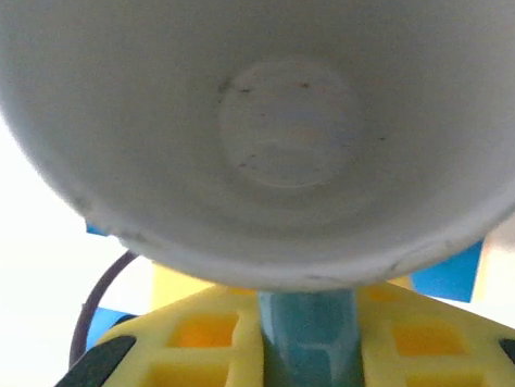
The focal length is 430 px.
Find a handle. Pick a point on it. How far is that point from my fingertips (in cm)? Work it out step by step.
Where the fingertips would meet: pixel (316, 290), depth ~ 9.4 cm
Handle: pixel (308, 327), depth ~ 6.3 cm
Ahead = object depth - fingertip depth = 6.3 - 9.4 = -3.1 cm
Right of the fingertips ~ -0.2 cm
Down from the fingertips ~ -0.6 cm
Distance = sqrt(ahead**2 + right**2 + down**2) = sqrt((-3.1)**2 + (-0.2)**2 + (-0.6)**2) = 3.2 cm
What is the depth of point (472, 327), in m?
0.066
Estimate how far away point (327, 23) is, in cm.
12.2
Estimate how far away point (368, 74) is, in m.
0.125
